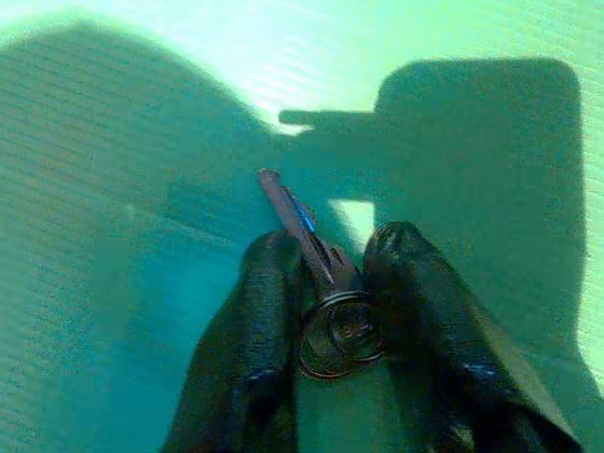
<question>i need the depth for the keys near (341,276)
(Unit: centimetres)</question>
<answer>Approx. 10.4 cm</answer>
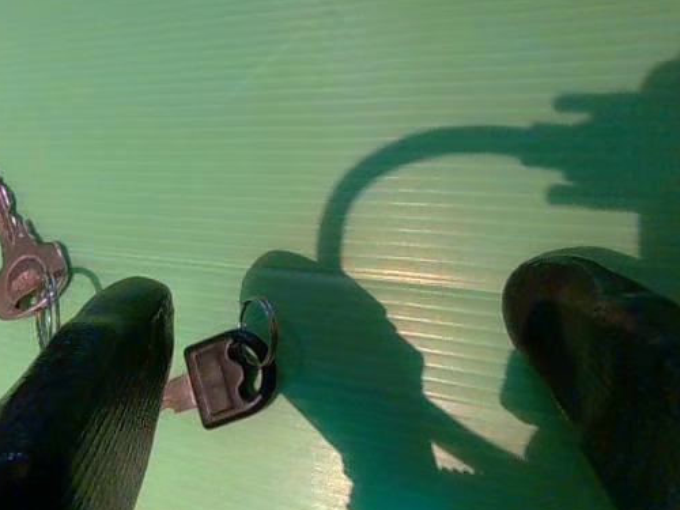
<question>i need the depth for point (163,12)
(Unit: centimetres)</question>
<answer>Approx. 14.0 cm</answer>
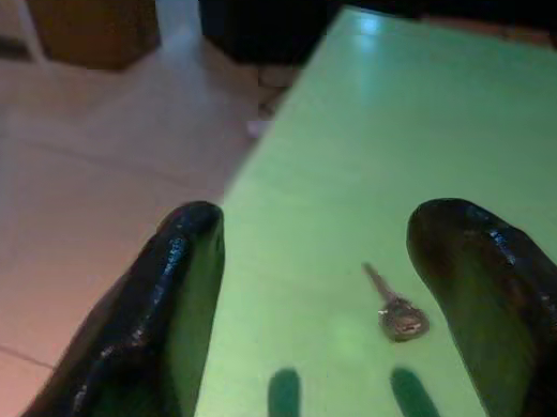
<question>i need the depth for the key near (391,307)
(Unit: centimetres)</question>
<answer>Approx. 23.0 cm</answer>
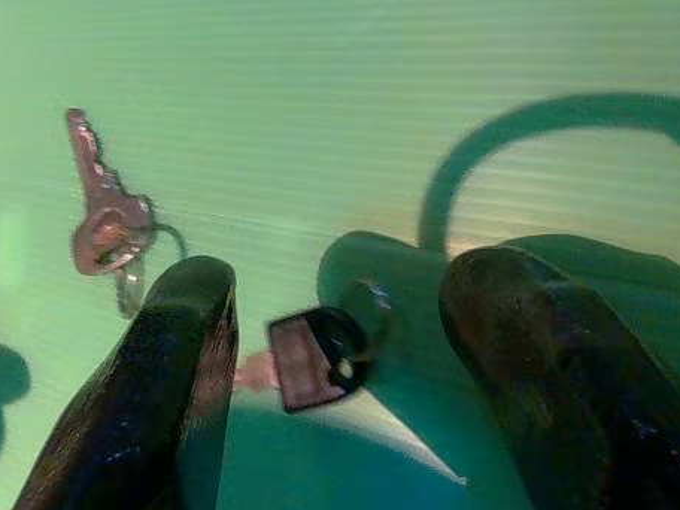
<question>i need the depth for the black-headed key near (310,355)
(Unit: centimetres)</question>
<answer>Approx. 11.7 cm</answer>
